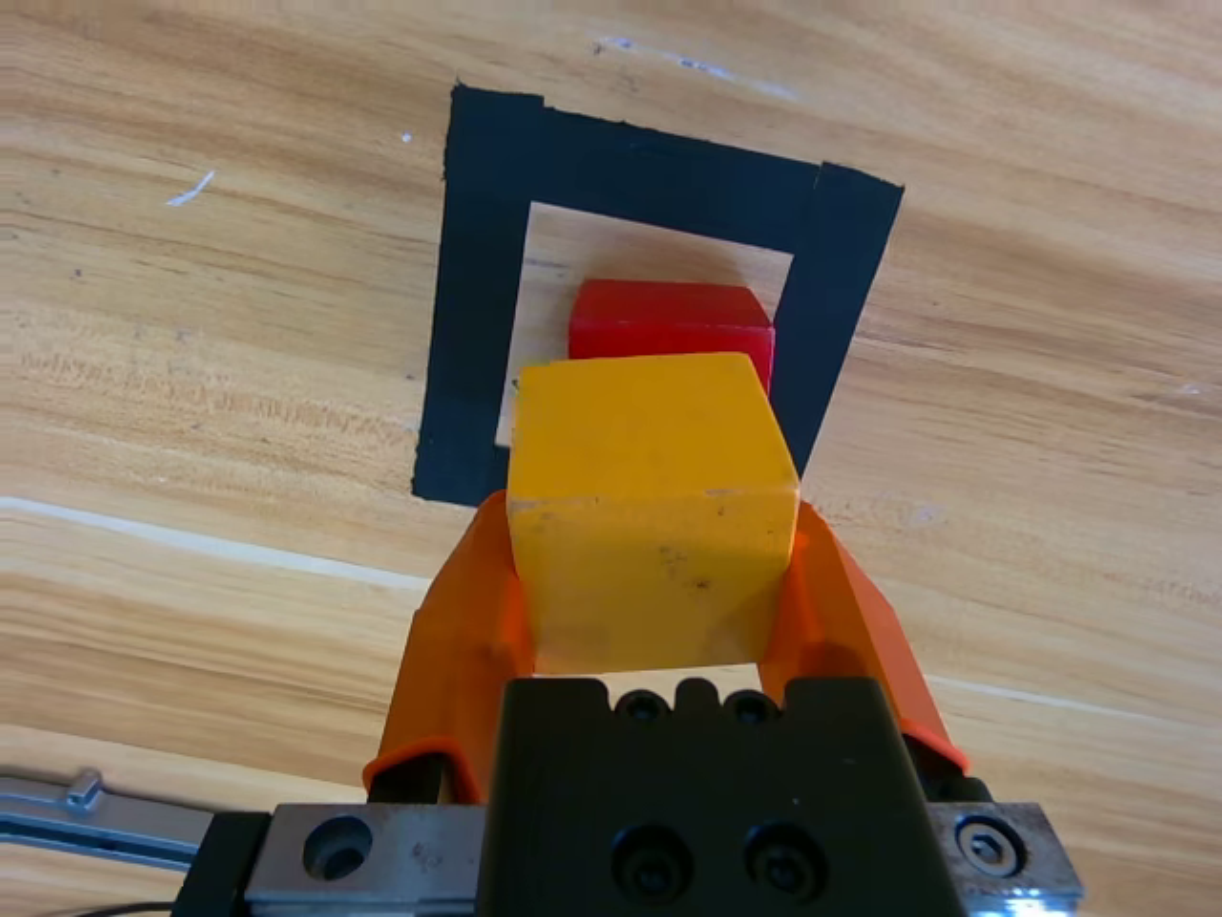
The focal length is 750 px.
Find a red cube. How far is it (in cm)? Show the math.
Position in the image: (621, 316)
Edges: (574, 308), (772, 341)
Span in the image = sqrt((772 - 574)^2 + (341 - 308)^2) = 201 px
True span: about 4.0 cm
Depth = focal length * true span / span in the image = 750 * 4.0 / 201 = 14.9 cm
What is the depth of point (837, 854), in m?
0.065
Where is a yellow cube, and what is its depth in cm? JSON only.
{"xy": [652, 467], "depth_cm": 11.4}
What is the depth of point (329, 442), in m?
0.201
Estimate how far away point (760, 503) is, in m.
0.111
